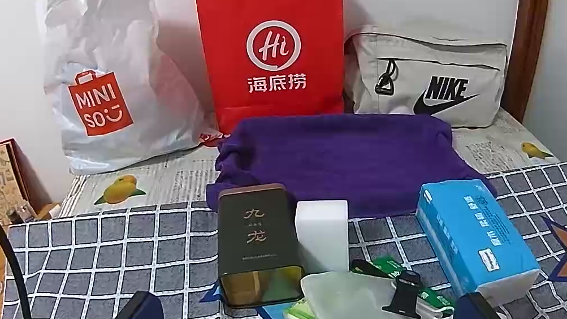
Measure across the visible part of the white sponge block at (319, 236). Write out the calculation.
Real span ≈ 4.8 cm
Opposite edges: (298, 237), (347, 235)
Span in the image = √((347 - 298)² + (237 - 235)²) = 49 px
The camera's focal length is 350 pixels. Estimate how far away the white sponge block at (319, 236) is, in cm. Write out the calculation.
Depth = focal length · real span / span in the image = 350 · 4.8 / 49 = 34.3 cm
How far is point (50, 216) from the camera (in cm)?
68.0
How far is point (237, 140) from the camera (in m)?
0.519
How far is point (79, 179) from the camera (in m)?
0.512
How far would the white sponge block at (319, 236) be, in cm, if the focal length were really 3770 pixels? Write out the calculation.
Depth = focal length · real span / span in the image = 3770 · 4.8 / 49 = 369.3 cm
